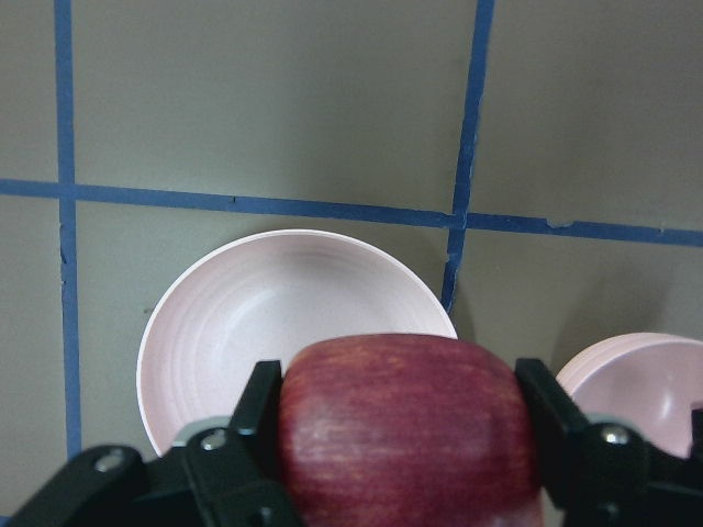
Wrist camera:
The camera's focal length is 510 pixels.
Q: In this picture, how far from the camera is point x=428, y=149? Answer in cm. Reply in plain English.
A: In camera coordinates, point x=428, y=149 has a depth of 30.4 cm.
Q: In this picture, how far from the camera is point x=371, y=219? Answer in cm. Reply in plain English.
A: In camera coordinates, point x=371, y=219 has a depth of 31.2 cm.
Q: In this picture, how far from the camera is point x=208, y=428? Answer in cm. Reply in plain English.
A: In camera coordinates, point x=208, y=428 has a depth of 11.4 cm.
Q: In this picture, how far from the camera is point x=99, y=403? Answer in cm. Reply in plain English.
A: In camera coordinates, point x=99, y=403 has a depth of 33.8 cm.
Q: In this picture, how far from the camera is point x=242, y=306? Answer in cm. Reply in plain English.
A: In camera coordinates, point x=242, y=306 has a depth of 31.7 cm.
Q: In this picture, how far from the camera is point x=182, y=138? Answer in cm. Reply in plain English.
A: In camera coordinates, point x=182, y=138 has a depth of 30.3 cm.
